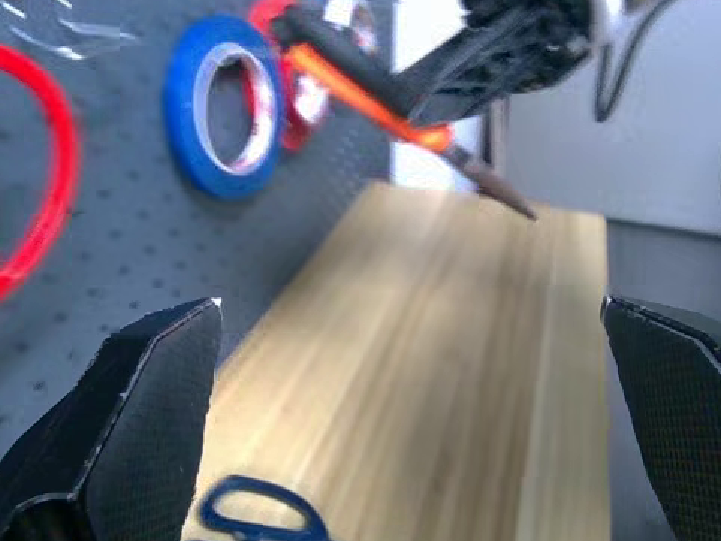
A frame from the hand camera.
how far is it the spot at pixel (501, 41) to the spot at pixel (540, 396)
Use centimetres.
My estimate is 26.9 cm.
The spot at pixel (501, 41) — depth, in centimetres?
It's 23.4 cm away.
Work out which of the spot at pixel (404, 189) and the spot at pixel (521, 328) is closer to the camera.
That's the spot at pixel (521, 328).
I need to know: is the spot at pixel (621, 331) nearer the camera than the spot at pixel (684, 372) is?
no
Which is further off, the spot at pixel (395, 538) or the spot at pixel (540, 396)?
Farther: the spot at pixel (540, 396)
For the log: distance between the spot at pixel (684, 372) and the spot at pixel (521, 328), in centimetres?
Best guess: 41.7 cm.
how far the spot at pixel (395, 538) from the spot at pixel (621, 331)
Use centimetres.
About 26.7 cm apart.
